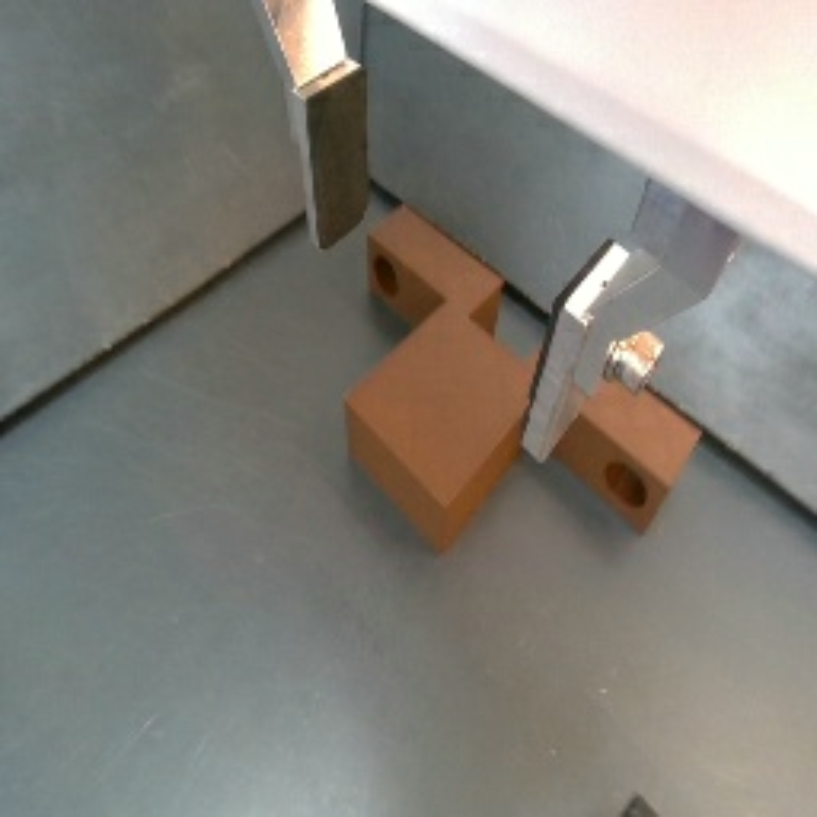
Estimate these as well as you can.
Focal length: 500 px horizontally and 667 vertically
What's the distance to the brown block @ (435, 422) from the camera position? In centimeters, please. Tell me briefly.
I'd say 21.5cm.
